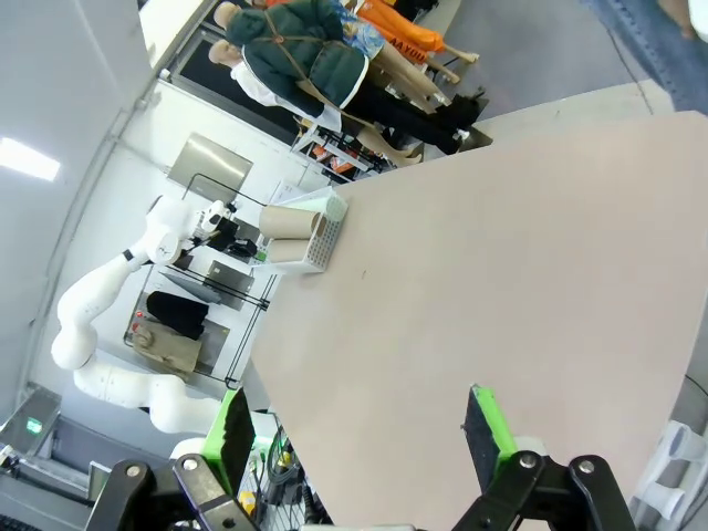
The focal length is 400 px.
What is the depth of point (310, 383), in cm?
76.2
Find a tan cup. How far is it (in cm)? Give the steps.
Pixel: (281, 224)
Opposite edges: (292, 209), (292, 238)
Size in pixels = 238 - 209 = 29 px
Actual size ≈ 7.3 cm
Distance from the camera = focal length * actual size / size in pixels = 400 * 7.3 / 29 = 100.7 cm
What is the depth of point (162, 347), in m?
3.971
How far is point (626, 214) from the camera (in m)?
0.317
